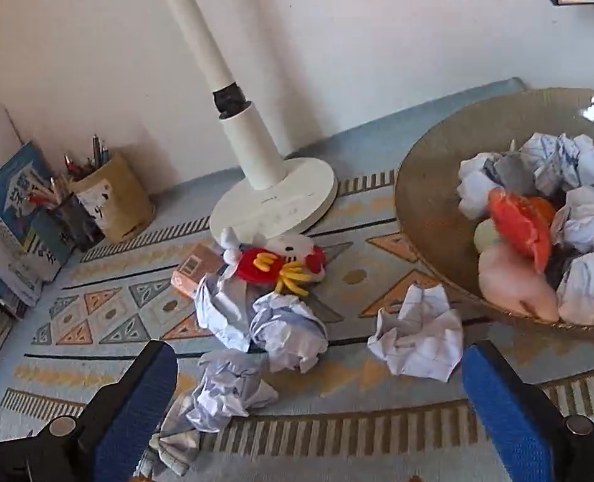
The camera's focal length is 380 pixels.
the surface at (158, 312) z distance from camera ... 390mm
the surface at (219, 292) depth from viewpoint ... 292mm
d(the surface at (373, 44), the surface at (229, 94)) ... 177mm
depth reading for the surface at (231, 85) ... 396mm
